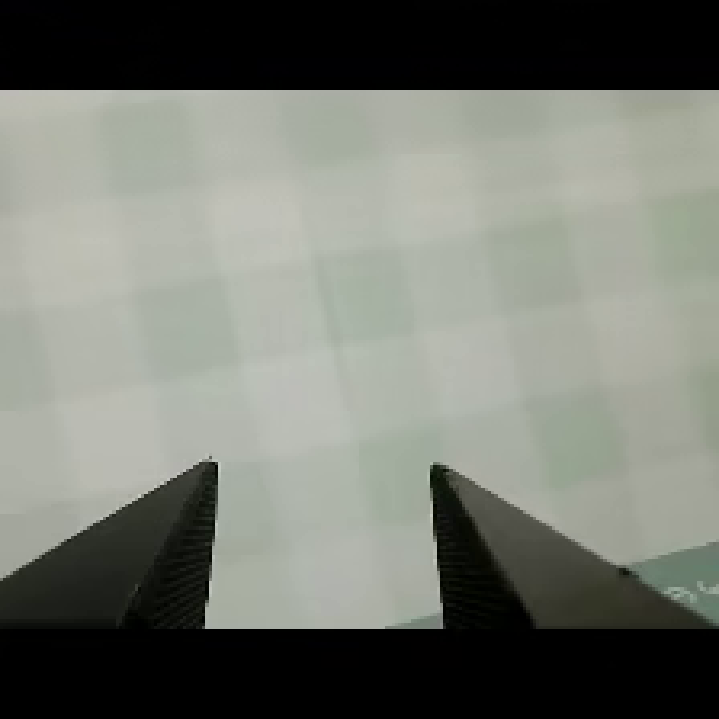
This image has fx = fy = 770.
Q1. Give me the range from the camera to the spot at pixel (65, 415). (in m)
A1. The distance from the camera to the spot at pixel (65, 415) comes out to 0.304m.

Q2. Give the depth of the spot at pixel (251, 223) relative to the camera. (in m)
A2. The camera sees the spot at pixel (251, 223) at a depth of 0.320m.

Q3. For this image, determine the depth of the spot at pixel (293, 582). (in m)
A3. From where the picture was taken, the spot at pixel (293, 582) is about 0.312m away.

